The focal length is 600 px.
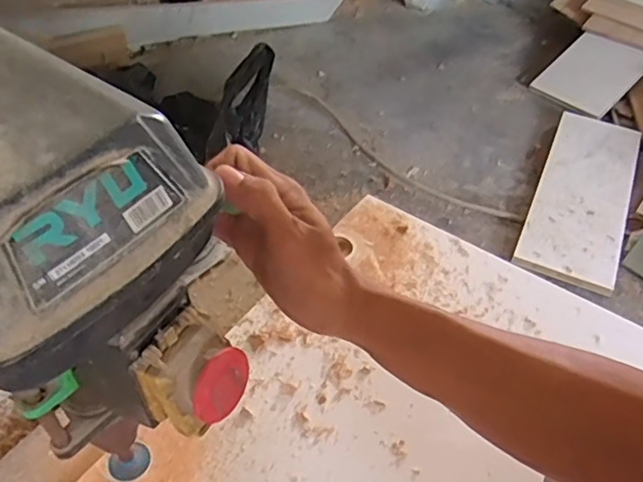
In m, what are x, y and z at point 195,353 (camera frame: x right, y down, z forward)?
(-0.065, 0.058, 0.311)

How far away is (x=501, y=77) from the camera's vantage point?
1.45 metres

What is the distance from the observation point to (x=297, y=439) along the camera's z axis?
0.54m

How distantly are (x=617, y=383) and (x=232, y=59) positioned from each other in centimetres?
128.4

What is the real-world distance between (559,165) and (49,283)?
1084 mm

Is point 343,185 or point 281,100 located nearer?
point 343,185

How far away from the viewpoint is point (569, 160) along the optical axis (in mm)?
1166

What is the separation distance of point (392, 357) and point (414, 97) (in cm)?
110.1

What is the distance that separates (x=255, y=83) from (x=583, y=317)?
0.76 meters

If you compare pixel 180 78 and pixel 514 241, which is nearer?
pixel 514 241

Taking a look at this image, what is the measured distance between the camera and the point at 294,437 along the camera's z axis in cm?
54.3

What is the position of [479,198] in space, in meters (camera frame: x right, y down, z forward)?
(0.300, -0.080, 1.129)

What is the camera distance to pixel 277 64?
4.639 feet

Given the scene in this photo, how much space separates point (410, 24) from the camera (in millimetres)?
1656

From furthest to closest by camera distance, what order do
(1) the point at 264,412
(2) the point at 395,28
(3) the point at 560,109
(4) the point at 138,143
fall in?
(2) the point at 395,28 > (3) the point at 560,109 > (1) the point at 264,412 > (4) the point at 138,143

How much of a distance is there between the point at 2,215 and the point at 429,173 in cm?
100.8

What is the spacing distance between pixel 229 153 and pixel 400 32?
1.36 metres

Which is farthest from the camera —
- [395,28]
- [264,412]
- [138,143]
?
[395,28]

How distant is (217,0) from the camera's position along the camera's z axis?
1359mm

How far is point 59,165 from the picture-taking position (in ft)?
0.84

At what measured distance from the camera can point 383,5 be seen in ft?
5.48

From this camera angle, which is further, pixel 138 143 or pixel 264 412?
pixel 264 412

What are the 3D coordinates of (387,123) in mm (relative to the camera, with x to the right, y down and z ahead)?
(143, -254, 1295)
